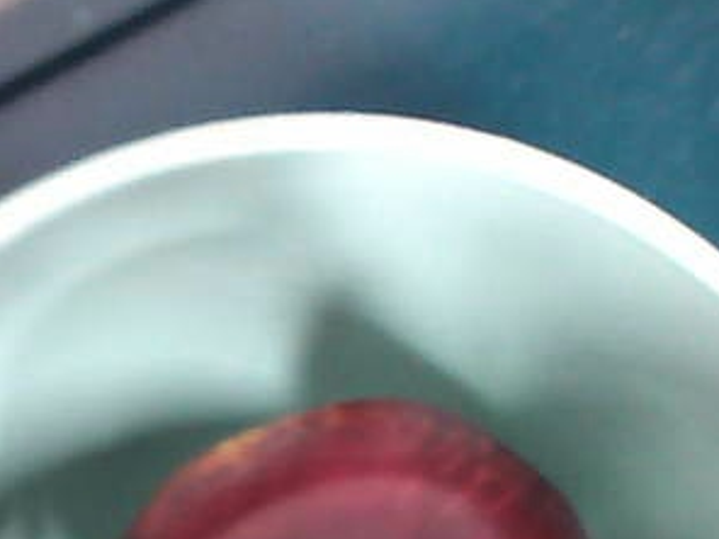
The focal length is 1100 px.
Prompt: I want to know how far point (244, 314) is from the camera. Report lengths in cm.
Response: About 14.8 centimetres from the camera.

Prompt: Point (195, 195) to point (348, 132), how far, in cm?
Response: ~1.8 centimetres

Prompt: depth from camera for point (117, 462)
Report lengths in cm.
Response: 15.0 centimetres, roughly.

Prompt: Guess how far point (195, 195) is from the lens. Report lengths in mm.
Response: 121 millimetres.

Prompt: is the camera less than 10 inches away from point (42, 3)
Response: yes

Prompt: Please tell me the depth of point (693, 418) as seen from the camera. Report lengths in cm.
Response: Point (693, 418) sits about 12.8 centimetres away.

